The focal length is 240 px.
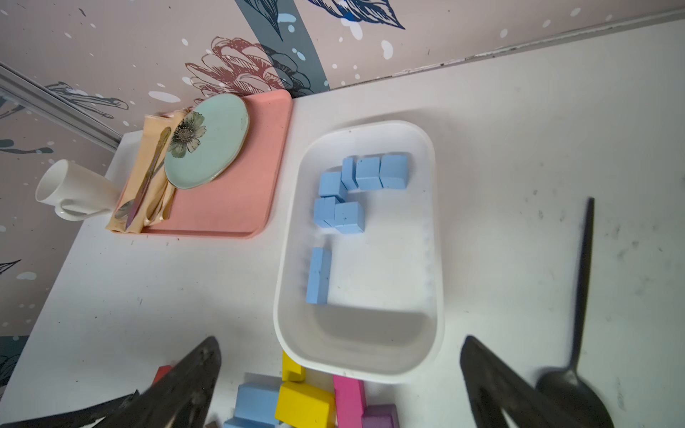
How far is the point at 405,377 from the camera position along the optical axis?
19.0 cm

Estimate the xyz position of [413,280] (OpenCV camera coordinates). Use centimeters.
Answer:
(8.2, 7.2, 27.2)

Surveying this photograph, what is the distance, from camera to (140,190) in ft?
1.601

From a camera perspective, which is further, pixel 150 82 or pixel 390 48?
pixel 150 82

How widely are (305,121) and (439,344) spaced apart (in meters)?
0.359

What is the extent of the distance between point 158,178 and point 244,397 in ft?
1.358

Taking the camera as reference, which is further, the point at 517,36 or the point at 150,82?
the point at 150,82

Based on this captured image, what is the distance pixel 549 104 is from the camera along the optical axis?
0.290 m

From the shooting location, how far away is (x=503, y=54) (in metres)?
0.345

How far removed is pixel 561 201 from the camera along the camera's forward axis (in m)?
0.252

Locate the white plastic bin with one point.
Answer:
(389,267)

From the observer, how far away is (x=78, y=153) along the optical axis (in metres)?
0.601

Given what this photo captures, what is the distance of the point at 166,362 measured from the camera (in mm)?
347

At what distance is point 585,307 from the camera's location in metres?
0.214

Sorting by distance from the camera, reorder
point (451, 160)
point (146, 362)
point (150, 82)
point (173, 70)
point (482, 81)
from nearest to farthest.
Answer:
point (451, 160) < point (482, 81) < point (146, 362) < point (173, 70) < point (150, 82)

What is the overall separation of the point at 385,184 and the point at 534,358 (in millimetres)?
217

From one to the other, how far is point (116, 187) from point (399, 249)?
60.4 centimetres

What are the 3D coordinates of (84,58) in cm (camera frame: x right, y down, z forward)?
(-49.0, -27.1, 45.7)

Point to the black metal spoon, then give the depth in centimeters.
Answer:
(581,281), 22.2 centimeters
